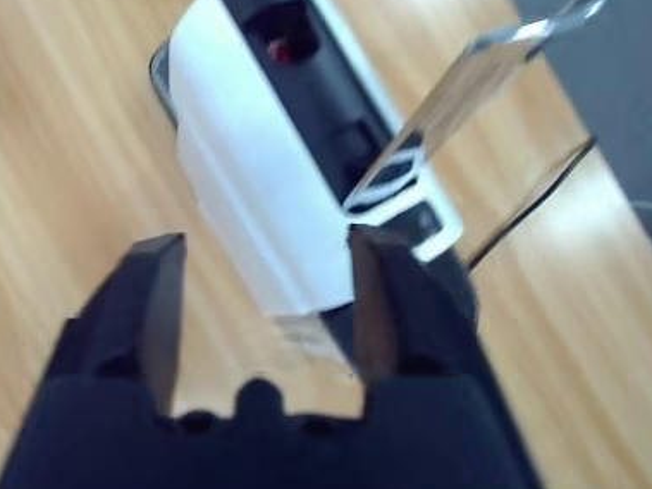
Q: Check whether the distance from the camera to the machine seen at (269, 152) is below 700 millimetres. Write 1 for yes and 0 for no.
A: 1
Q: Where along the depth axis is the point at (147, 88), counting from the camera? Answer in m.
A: 0.463 metres
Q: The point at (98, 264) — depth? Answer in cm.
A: 42.8 centimetres
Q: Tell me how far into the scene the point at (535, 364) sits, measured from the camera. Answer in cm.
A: 54.4 centimetres
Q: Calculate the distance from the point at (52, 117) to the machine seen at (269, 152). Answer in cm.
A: 26.7 centimetres
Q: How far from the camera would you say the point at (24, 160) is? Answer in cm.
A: 42.0 centimetres
